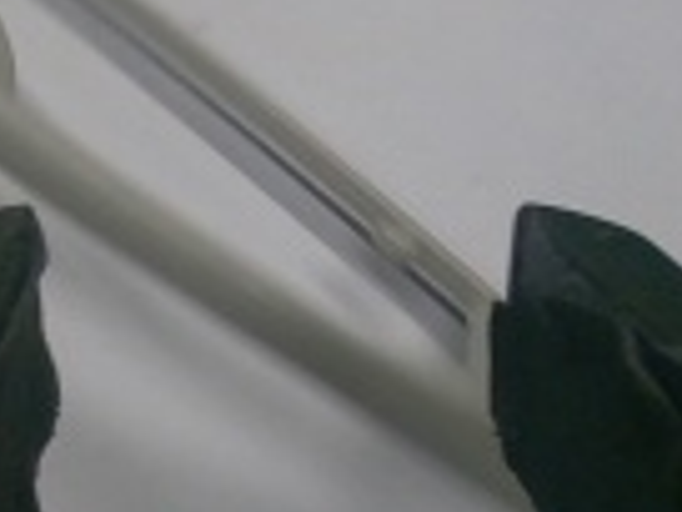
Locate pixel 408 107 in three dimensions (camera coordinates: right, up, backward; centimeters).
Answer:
(1.6, 3.8, -28.1)

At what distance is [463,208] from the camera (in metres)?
0.266

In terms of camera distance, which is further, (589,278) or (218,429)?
(218,429)

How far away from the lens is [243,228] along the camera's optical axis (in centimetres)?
24.2

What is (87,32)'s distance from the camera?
261 millimetres

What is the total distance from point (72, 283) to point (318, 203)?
62 mm

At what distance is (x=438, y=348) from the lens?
0.788ft

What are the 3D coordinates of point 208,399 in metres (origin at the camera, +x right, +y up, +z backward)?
(-0.027, -0.028, -0.215)

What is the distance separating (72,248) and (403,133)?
9.2cm

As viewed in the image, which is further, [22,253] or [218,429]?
[218,429]

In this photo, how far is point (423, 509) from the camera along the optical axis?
8.56 inches

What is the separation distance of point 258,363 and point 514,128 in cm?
10.4

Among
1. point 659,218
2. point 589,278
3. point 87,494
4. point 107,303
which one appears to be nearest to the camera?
point 589,278

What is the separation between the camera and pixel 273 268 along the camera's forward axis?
0.238 metres

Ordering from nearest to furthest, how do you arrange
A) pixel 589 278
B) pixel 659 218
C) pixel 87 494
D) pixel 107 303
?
pixel 589 278 → pixel 87 494 → pixel 107 303 → pixel 659 218

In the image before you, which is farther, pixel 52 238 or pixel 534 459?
pixel 52 238

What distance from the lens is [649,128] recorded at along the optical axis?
0.304 meters

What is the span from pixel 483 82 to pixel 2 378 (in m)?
0.231

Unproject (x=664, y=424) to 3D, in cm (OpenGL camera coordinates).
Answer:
(2.2, -1.1, -7.9)

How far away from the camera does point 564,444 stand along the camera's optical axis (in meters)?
0.092

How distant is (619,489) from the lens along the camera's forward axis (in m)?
0.084
